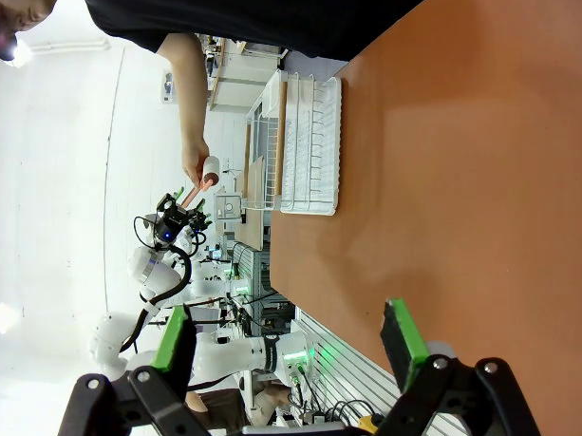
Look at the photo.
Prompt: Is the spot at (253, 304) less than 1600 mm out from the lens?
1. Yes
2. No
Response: 2. No

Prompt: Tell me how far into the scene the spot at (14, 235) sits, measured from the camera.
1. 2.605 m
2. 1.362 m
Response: 1. 2.605 m

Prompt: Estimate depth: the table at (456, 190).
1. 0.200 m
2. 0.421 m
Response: 2. 0.421 m

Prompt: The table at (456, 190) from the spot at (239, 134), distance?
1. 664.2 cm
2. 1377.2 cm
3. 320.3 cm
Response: 3. 320.3 cm

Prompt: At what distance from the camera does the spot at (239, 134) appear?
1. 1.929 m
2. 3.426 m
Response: 2. 3.426 m

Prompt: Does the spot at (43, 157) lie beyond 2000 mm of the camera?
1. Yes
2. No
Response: 1. Yes

